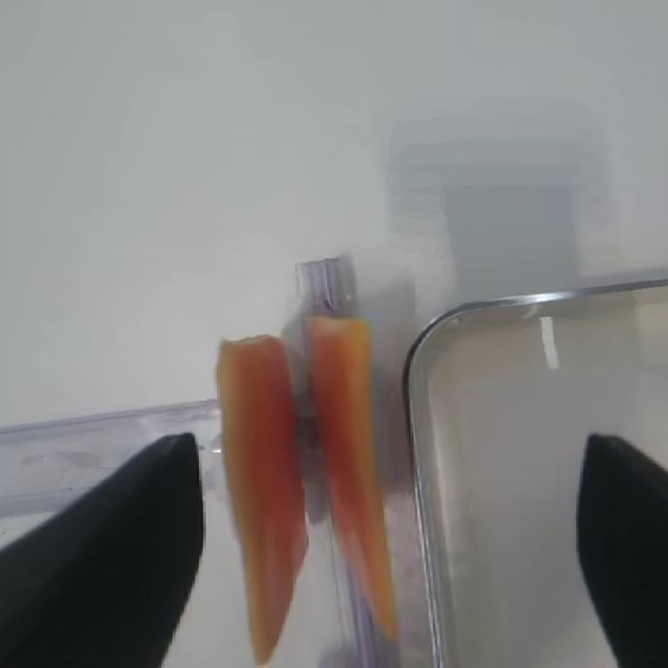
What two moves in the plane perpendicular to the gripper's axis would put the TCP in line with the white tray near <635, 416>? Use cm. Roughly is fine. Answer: 10 right / 7 down
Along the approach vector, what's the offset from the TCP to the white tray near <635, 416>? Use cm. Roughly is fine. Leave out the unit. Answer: 13
